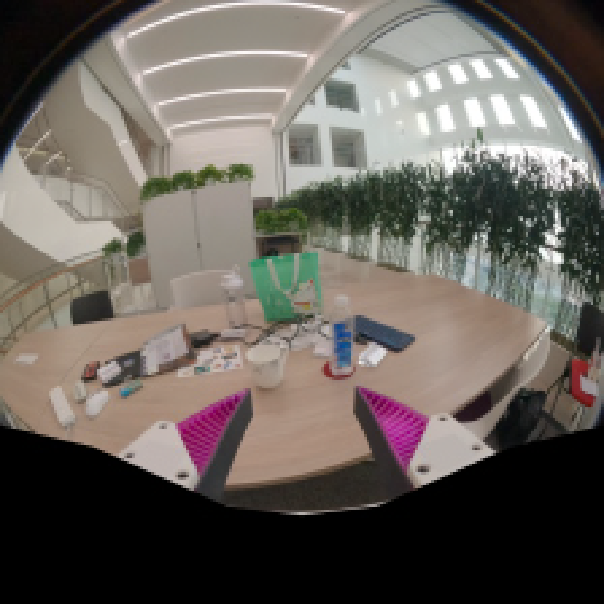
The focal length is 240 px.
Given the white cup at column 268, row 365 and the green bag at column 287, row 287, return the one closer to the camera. the white cup
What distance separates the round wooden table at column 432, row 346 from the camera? 69 centimeters
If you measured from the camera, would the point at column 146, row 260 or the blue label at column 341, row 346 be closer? the blue label at column 341, row 346
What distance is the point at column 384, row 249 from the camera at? 345 centimeters
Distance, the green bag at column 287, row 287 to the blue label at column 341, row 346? 43 centimeters
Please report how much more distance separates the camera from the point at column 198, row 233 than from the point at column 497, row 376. 236 centimeters
